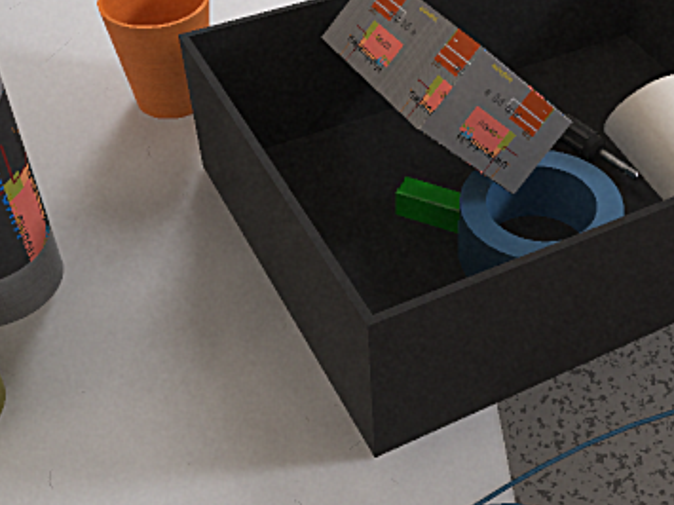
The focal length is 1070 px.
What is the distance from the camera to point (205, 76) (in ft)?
2.37

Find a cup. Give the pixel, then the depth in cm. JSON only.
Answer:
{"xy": [669, 137], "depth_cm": 70.9}

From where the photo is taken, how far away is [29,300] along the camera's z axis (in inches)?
29.08

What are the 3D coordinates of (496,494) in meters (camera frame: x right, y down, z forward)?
(0.093, 0.140, 0.618)

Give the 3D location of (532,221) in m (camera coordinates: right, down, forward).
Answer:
(0.143, -0.023, 0.775)

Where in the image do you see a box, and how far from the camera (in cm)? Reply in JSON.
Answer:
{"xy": [445, 82], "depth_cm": 65.0}

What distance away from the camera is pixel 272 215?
0.68m

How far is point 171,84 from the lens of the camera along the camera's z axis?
85.8 cm

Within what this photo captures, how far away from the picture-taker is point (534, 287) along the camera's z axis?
0.60 metres

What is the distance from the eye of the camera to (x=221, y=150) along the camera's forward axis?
75.7cm

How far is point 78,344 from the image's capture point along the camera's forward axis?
724mm

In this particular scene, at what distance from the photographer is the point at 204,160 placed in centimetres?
82.9
